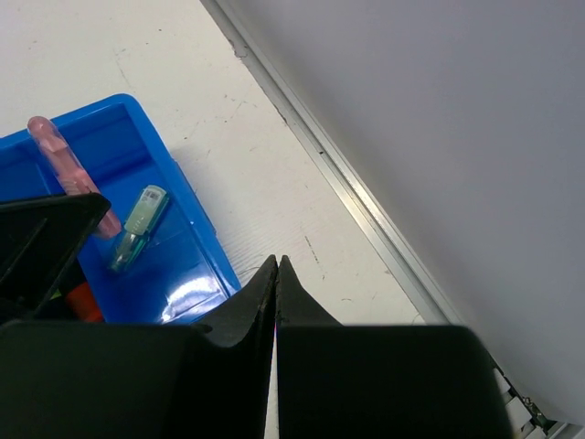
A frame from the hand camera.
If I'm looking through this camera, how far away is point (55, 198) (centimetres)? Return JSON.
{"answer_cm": 20.5}
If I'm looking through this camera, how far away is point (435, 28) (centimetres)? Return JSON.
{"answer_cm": 24.7}
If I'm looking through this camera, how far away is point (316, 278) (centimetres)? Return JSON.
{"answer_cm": 33.3}
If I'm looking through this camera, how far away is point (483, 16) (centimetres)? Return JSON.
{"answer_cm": 21.6}
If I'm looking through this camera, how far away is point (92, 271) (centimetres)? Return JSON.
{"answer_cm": 30.0}
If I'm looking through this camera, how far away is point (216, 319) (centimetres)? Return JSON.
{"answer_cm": 8.4}
